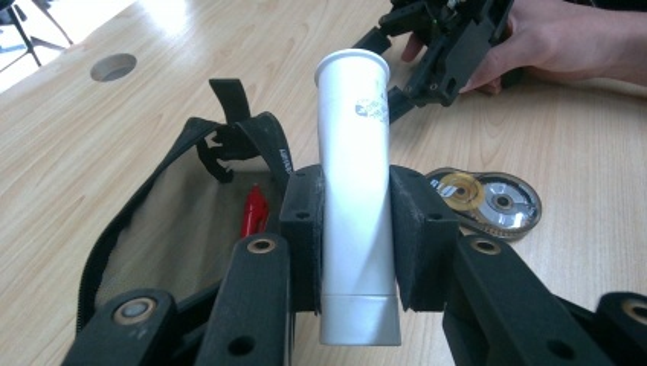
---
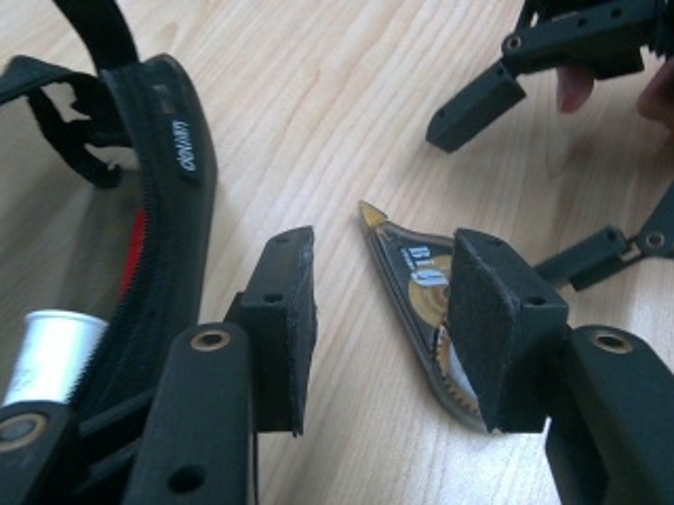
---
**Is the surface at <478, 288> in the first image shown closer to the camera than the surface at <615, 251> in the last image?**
Yes

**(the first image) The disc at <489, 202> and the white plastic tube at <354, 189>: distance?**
164 mm

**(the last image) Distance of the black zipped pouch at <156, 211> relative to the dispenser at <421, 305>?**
98 mm

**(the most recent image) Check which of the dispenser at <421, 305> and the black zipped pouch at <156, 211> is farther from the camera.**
The dispenser

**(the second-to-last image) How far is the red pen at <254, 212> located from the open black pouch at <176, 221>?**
62 mm

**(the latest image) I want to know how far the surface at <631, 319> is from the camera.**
175 mm

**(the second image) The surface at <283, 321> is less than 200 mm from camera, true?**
Yes

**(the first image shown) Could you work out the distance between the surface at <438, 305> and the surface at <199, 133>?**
169 mm

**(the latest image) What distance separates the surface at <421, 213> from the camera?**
199 mm

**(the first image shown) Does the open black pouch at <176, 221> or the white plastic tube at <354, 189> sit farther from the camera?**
The open black pouch

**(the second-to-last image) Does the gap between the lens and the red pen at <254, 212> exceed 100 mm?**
Yes

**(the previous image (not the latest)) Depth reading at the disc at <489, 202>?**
222 mm

